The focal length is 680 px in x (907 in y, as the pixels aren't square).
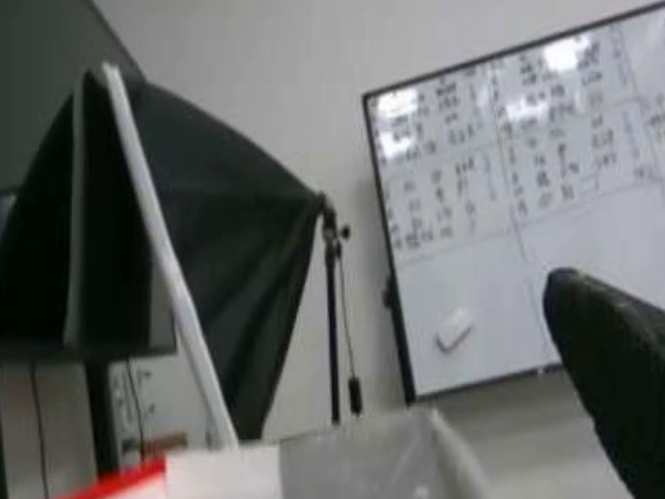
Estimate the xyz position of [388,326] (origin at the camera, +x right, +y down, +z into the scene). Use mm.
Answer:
(204, 224, 2687)

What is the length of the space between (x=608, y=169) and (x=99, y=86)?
1885 millimetres

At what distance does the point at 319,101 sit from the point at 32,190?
1.897m

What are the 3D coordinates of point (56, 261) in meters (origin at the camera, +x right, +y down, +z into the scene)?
(-0.425, 0.014, 0.990)

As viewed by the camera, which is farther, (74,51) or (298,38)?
(298,38)

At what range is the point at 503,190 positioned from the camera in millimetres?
2550

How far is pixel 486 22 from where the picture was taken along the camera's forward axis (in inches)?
108.77

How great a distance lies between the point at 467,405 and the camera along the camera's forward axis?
2.822 m

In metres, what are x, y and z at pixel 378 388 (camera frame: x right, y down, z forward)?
(0.167, 0.403, 2.673)

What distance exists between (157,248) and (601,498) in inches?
85.06

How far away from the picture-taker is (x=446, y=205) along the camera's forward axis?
255.2 cm

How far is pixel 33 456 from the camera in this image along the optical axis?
1.089m

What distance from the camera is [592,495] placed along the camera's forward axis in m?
2.800

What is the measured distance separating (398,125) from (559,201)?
23.07 inches

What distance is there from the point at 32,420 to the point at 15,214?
0.349 m

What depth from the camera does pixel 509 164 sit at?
2555mm

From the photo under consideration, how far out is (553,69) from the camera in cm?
257.2

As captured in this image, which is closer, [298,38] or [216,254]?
[216,254]

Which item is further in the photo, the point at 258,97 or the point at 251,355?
the point at 258,97

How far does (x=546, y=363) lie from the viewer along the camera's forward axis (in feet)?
8.233

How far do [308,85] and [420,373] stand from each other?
959 mm
